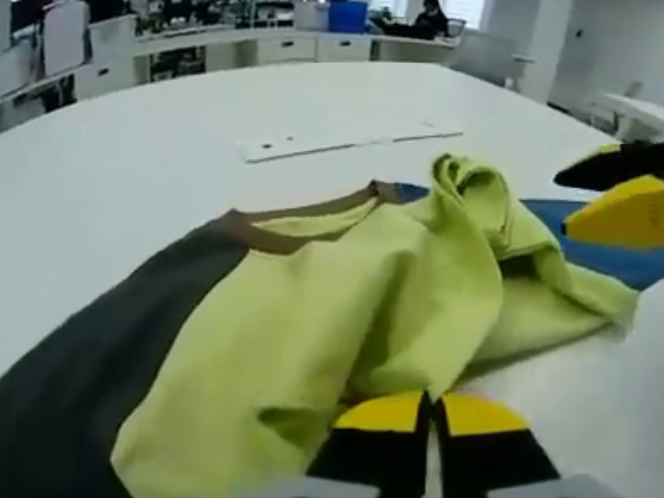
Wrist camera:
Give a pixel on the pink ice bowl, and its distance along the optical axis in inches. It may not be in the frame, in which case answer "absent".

absent

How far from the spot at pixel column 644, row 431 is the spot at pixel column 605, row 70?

Approximately 195.5 in.

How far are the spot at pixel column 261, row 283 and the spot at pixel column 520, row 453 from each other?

Estimated: 6.4 in.

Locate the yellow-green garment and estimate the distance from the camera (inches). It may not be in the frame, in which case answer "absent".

column 378, row 305, 6.3 in

